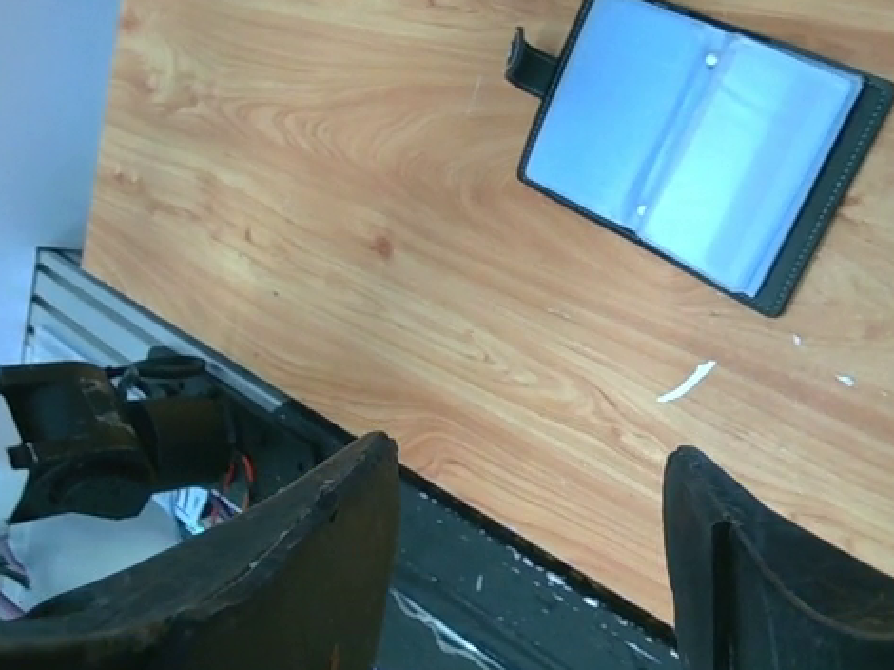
**If you had to point to where the card holder at [706, 130] isn't, would you point left or right of centre?
(A) right
(B) left**
B

**Imagine wiping the image blank with a sideways stroke beginning at the right border. Does the card holder at [706, 130] vanish ahead of the centre point?
(A) yes
(B) no**
A

